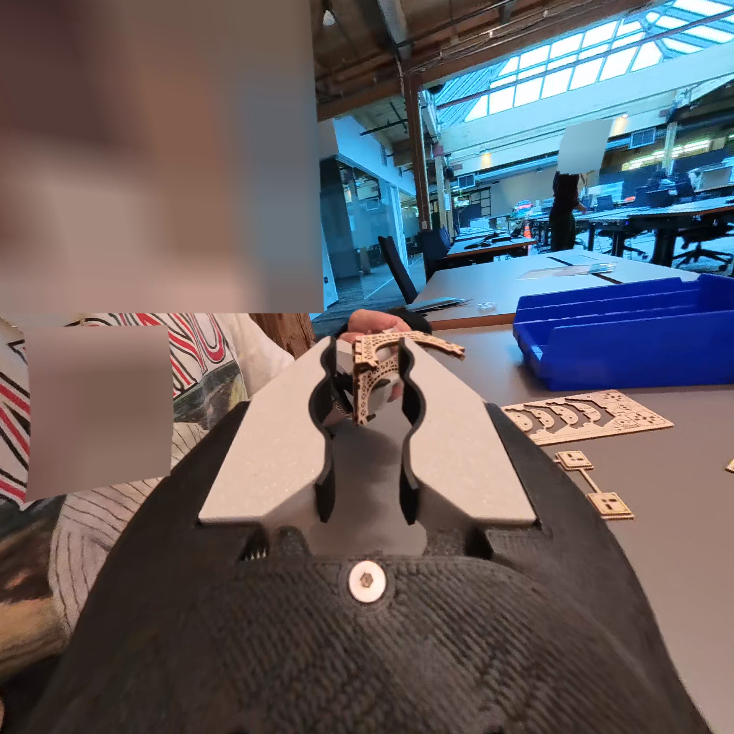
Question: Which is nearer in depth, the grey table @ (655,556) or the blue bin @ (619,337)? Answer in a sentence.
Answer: Between the grey table @ (655,556) and the blue bin @ (619,337), the one closer to the camera is the grey table.

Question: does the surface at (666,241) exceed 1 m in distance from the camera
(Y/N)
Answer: Y

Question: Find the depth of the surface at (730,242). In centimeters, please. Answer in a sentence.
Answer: The distance between the lens and the surface at (730,242) is 318.3 cm.

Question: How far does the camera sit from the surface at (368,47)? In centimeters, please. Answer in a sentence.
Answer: The distance between the lens and the surface at (368,47) is 401.0 cm.

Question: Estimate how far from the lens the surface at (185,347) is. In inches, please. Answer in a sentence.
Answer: The surface at (185,347) is at a depth of 12.8 in.

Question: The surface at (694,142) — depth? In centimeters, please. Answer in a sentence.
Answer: The surface at (694,142) is at a depth of 457.5 cm.

